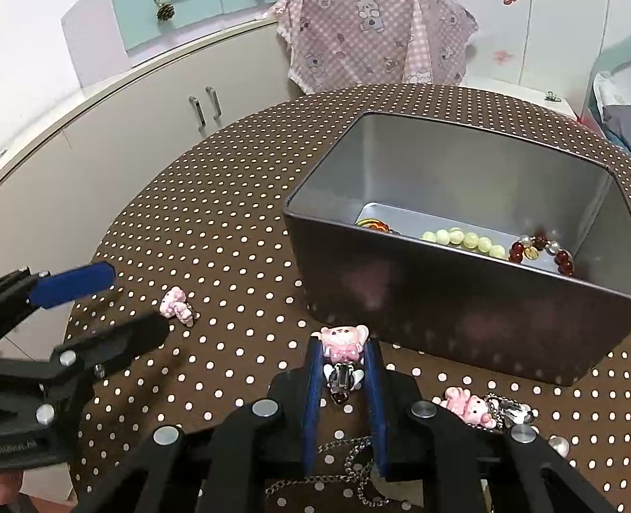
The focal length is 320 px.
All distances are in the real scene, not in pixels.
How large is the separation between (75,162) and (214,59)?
1.530ft

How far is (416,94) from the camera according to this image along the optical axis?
0.35 m

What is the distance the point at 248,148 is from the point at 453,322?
0.823 feet

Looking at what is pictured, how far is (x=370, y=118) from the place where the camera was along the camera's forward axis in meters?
0.16

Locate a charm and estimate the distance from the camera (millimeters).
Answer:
[341,342], 126 millimeters

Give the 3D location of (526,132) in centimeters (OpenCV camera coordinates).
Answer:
(21.6, -13.3, 26.9)

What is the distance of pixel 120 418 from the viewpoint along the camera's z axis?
0.435 feet

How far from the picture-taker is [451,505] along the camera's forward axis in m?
0.04

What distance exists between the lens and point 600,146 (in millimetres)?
242

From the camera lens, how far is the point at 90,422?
0.13 m

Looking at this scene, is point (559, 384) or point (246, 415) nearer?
point (246, 415)

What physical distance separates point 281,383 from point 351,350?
0.04 metres

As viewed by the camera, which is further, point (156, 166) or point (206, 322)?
point (156, 166)

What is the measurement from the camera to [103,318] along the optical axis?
179 mm

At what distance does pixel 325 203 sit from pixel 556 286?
0.10 metres

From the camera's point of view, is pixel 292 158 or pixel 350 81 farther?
pixel 350 81

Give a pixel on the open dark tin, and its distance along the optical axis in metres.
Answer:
[469, 324], 0.110 metres

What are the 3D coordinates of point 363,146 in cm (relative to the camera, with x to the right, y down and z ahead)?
(2.6, -6.2, 17.3)

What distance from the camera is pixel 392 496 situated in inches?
3.79
